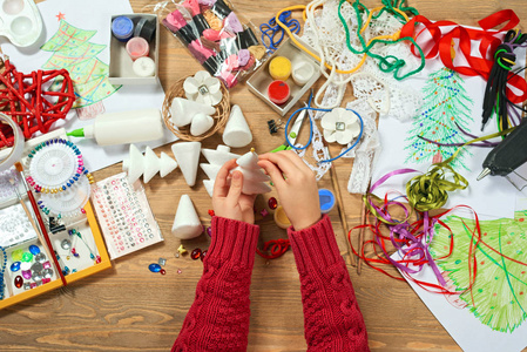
1. width check, the craft container at column 295, row 89 vs 10 cm: is it wider
Write 1 for yes and 0 for no.
0
2. How much jaw opening does the white glue bottle at column 123, row 128 require in centimeters? Digits only.
4.6
3. Work out how far the wicker basket at column 186, row 129 is from the camera's viewpoint. Use centimeters. Digits only.
79.5
4. How wide should I open the fingers to get around the wicker basket at column 186, row 129 in centimeters? Digits only.
10.0
5. How far apart, point to point, are the wicker basket at column 186, row 129 and the white glue bottle at column 123, row 128 in centimeters? Digits only.
9.3
